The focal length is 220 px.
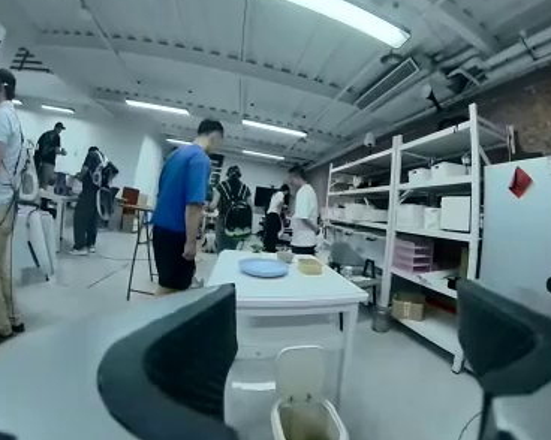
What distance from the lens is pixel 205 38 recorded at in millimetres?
2284

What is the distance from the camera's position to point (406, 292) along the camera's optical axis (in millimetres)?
2045

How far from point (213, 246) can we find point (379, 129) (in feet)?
12.79

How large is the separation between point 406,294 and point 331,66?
283.6cm

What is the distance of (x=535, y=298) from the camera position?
2.365ft

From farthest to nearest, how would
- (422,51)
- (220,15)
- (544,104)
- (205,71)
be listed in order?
(205,71), (220,15), (422,51), (544,104)

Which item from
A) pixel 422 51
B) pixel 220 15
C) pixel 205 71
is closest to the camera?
pixel 422 51

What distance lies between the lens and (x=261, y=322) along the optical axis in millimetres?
1070

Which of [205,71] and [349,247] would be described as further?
[205,71]

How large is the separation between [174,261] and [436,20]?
2864 millimetres

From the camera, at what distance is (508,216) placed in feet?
3.00

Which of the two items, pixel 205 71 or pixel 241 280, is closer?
pixel 241 280

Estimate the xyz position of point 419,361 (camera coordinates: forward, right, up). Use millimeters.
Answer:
(1445, 1019, -1183)

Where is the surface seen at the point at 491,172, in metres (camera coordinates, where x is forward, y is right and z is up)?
(1.017, 1.405, 0.255)

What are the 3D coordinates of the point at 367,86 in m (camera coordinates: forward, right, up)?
(2.588, 1.203, 1.869)

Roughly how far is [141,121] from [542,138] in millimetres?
6942

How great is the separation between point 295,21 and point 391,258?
264.1 centimetres

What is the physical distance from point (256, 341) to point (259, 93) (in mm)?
3727

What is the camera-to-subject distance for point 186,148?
4.838ft

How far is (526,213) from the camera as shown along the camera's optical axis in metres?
0.79

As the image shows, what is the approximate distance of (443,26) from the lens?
1161 mm

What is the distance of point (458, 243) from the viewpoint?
6.099 feet

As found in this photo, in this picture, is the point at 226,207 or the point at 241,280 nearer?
the point at 241,280
